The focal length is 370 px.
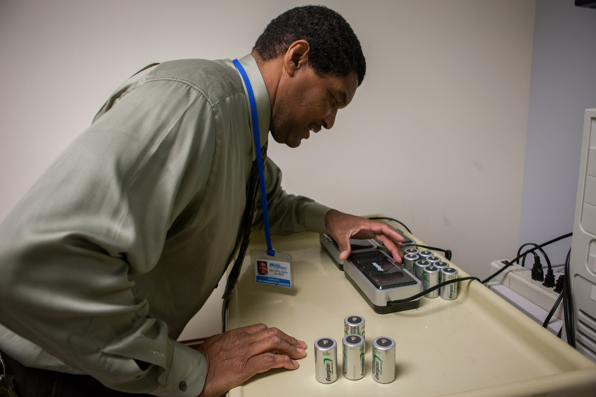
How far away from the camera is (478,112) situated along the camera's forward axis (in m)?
1.45

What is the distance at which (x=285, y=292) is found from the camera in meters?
0.90

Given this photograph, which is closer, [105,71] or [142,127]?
[142,127]

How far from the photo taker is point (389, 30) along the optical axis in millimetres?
1318

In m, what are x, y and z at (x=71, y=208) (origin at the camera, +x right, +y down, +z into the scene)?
(-0.27, 0.01, 0.45)

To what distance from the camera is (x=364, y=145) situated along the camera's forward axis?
141 centimetres

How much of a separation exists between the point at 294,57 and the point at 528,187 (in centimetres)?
124

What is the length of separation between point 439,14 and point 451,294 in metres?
1.03

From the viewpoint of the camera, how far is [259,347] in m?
0.64

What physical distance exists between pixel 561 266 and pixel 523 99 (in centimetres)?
68

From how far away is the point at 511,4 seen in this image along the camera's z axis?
1.36 m

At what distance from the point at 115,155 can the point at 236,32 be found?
93 centimetres

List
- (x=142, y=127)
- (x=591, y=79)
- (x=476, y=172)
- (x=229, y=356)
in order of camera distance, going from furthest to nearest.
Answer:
(x=476, y=172)
(x=591, y=79)
(x=229, y=356)
(x=142, y=127)

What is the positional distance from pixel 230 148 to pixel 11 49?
98 cm

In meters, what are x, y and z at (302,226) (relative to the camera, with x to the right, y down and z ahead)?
(0.02, 0.09, 1.18)

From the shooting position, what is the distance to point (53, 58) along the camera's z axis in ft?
3.92

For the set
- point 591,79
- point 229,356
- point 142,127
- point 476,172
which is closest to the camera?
point 142,127

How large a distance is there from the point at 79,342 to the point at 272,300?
17.3 inches

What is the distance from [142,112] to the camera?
1.75 feet

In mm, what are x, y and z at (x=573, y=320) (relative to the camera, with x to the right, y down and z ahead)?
(564, 249, 761)

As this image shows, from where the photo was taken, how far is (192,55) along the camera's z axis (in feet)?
4.14

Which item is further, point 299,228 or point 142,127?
point 299,228

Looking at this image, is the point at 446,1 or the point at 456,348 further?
the point at 446,1
